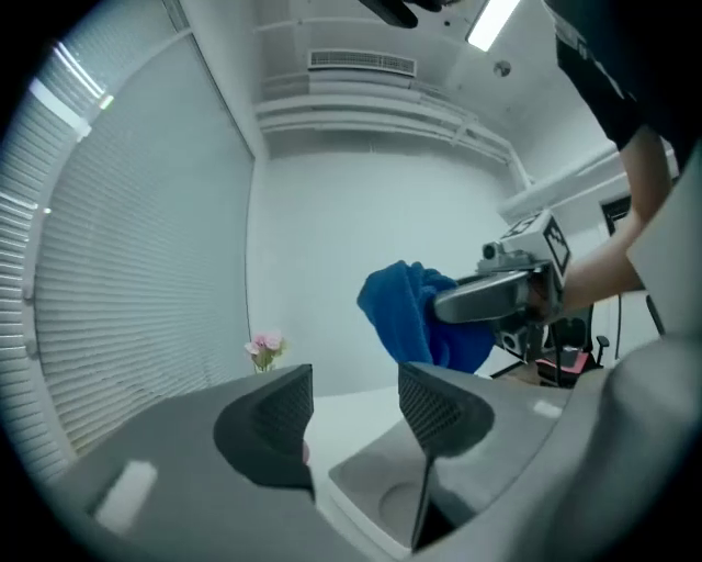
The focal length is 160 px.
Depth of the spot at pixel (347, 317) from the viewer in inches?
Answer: The spot at pixel (347, 317) sits about 46.7 inches away.
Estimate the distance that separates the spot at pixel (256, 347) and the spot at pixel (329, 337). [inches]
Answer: approx 29.4 inches
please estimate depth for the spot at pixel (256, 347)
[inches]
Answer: About 17.3 inches from the camera.
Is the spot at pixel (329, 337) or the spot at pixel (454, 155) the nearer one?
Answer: The spot at pixel (329, 337) is closest.
